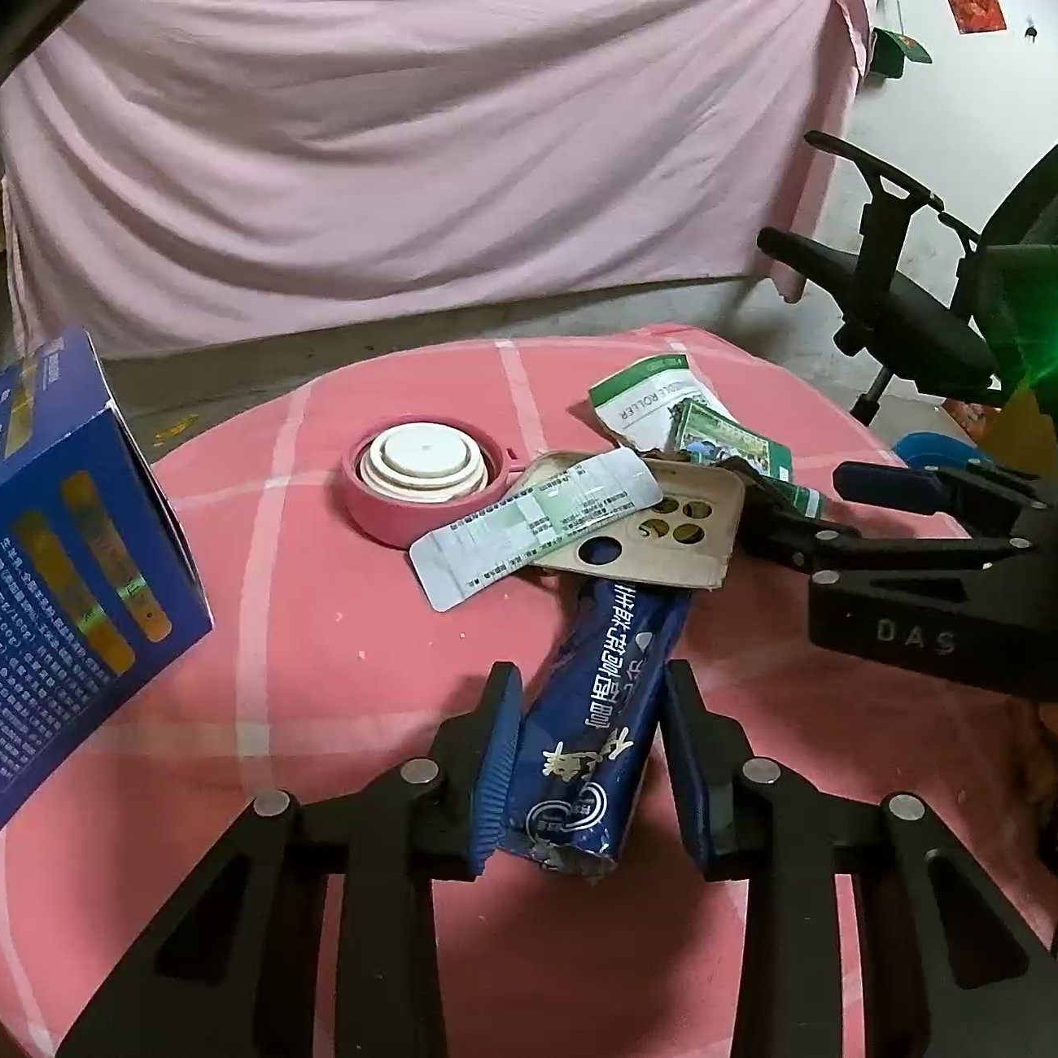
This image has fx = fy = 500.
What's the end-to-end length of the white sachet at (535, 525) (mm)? 81 millimetres
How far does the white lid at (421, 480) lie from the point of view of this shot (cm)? 14.8 centimetres
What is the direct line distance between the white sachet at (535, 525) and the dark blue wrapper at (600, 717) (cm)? 6.3 centimetres
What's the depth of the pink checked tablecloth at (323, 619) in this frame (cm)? 12.4 centimetres
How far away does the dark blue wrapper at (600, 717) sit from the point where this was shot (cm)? 10.8 centimetres
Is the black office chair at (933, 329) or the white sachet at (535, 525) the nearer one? The white sachet
